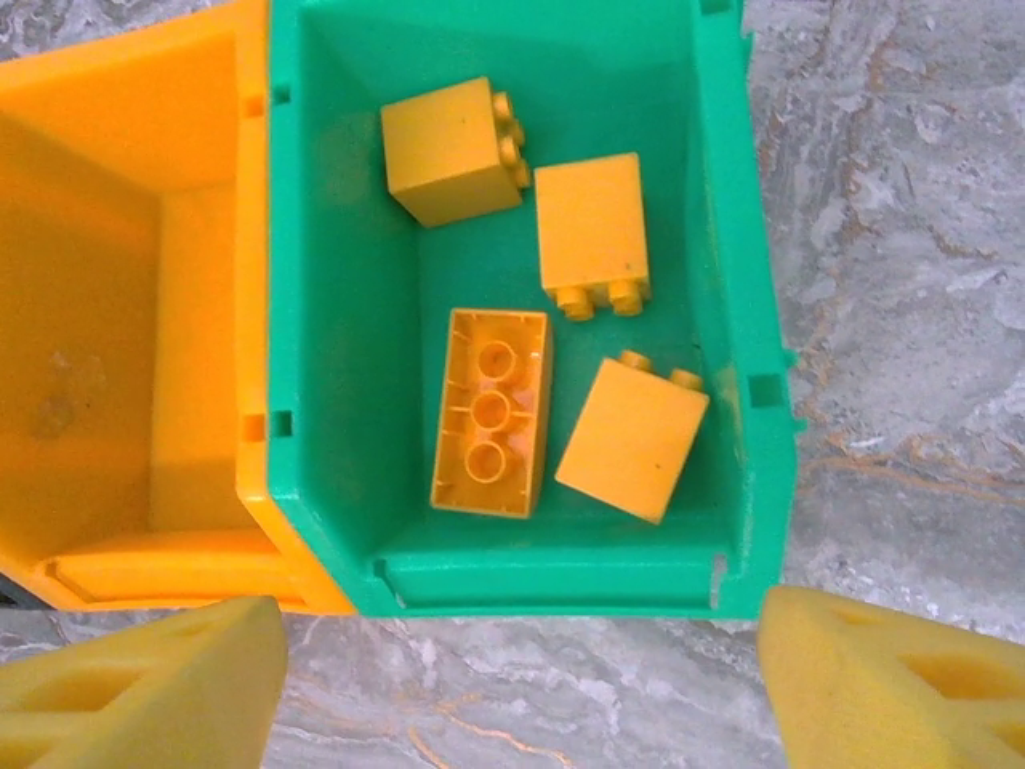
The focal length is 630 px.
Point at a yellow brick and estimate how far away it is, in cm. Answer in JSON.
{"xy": [454, 140], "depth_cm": 20.0}
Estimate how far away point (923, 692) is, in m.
0.061
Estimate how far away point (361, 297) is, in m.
0.187
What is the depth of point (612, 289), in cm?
18.9
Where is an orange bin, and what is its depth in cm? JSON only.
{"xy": [133, 135], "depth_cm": 22.0}
